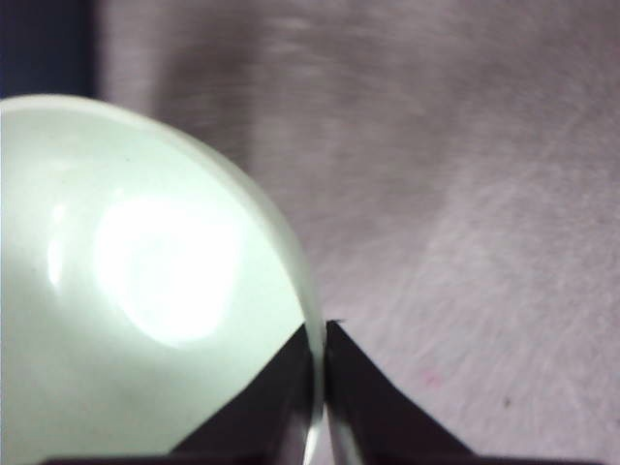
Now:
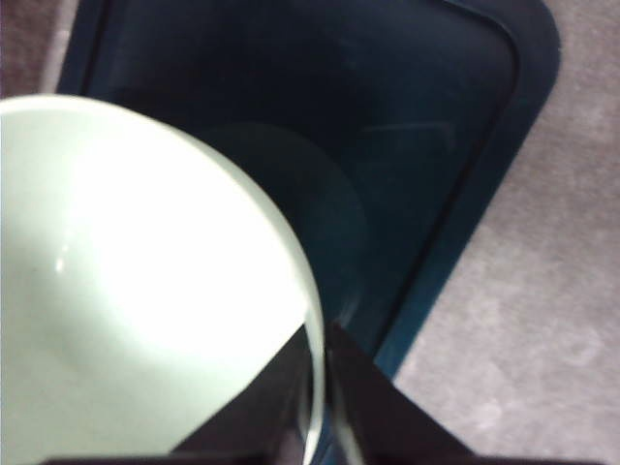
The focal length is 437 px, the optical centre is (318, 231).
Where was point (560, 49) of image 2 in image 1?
out of view
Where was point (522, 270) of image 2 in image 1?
[148, 67]
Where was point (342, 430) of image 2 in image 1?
on the gripper
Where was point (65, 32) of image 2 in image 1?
out of view
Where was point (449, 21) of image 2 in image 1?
out of view
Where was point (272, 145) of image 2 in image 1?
out of view
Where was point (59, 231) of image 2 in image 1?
out of view
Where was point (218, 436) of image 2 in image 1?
on the gripper
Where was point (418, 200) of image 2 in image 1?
[60, 37]
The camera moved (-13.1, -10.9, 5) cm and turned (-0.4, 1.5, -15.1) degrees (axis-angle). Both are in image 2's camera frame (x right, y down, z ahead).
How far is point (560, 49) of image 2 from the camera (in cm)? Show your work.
Same point in image 1: out of view, so can't triangulate
Depth by eye ≈ 13.0 cm
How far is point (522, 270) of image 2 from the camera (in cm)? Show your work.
Same point in image 1: (148, 67)
Lens distortion: small
Without the rotation = (148, 67) rotated by (0.4, -1.5, 15.1) degrees = (184, 21)
Shift in x = 184 - 522 = -338 px
Pixels from centre = 184 - 318 = -134 px
Depth = (focal length * move right - pixels from centre * move ahead) / shift = (437 * (-13.1) - (-134) * 5) / (-338) = (-5724.7 - (-670)) / (-338) = -5054.7 / (-338) = 15.0 cm
